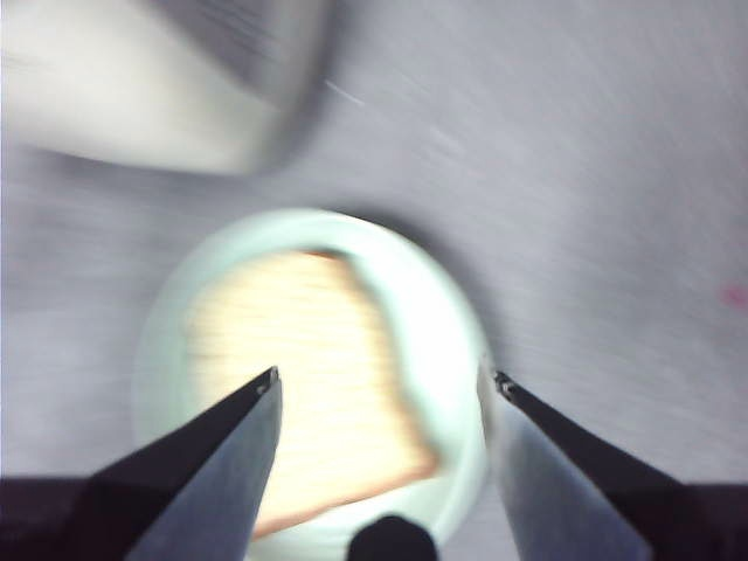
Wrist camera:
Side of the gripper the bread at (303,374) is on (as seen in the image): left
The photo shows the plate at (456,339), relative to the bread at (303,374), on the right.
